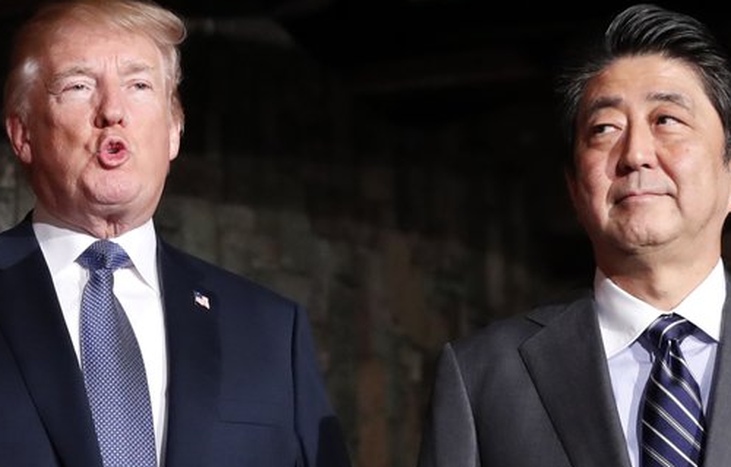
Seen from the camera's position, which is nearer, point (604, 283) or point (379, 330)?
point (604, 283)

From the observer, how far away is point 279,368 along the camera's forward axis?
255cm

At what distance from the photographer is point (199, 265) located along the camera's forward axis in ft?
8.58

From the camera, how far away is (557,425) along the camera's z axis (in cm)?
234

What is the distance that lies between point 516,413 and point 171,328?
43 cm

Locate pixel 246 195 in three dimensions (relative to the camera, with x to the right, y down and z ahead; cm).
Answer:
(-34, -11, 587)

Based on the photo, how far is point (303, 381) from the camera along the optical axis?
8.41 feet

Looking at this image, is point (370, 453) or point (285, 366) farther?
point (370, 453)

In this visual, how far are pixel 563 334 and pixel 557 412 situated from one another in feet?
0.36

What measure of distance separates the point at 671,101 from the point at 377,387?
3889 mm

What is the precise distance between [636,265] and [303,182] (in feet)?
12.3

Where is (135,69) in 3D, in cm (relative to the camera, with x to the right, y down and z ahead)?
(-29, -20, 252)

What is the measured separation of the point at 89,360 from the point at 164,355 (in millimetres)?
104

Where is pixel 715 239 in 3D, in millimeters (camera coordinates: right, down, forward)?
(416, 7, 2415)

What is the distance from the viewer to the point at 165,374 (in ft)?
8.02

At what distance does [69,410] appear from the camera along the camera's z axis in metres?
2.33

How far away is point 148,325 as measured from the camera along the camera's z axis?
2.47m

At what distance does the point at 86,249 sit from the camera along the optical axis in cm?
249

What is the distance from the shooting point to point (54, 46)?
253 cm

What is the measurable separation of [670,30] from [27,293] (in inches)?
32.9
